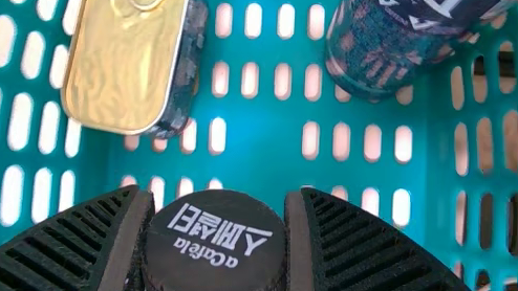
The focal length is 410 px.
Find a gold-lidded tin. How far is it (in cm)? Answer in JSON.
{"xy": [123, 38], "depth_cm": 20.5}
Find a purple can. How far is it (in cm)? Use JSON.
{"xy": [396, 17], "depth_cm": 13.9}
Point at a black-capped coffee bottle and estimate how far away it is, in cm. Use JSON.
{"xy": [214, 258], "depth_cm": 10.3}
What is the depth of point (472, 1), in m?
0.114
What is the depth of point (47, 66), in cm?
20.0
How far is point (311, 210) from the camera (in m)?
0.111
